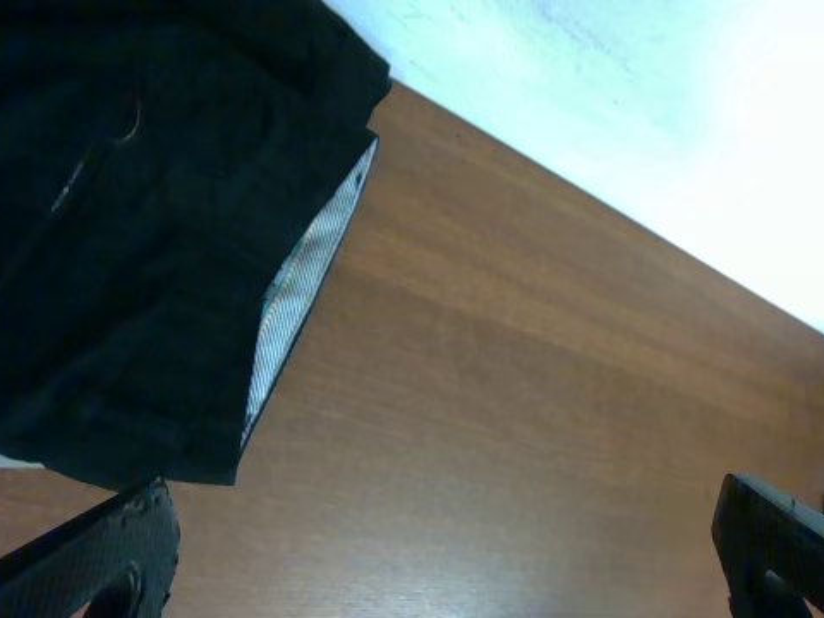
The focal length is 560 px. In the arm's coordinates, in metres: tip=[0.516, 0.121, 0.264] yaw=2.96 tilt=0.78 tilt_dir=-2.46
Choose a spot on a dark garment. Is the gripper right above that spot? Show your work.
Dark garment: pixel (136, 138)
Spot straight below the gripper: (202, 414)
Gap right in the picture ≈ -0.040 m
Gap up in the picture ≈ 0.144 m
Picture right, in the arm's axes = (cos(yaw), sin(yaw)) = (cos(2.96), sin(2.96)) = (-0.984, 0.181)
Picture up, in the arm's axes = (-sin(yaw), cos(yaw)) = (-0.181, -0.984)
Move = gap right × picture right + gap up × picture up = -0.040 × (-0.984, 0.181) + 0.144 × (-0.181, -0.984) = (0.013, -0.149) m
Goal = tip + move = (0.516, 0.121) + (0.013, -0.149) = (0.529, -0.028) m
Length of the move = √(0.013² + (-0.149)²) = 0.150 m
Lined up (within 0.02 m)? 0.150 ≥ 0.02, so no
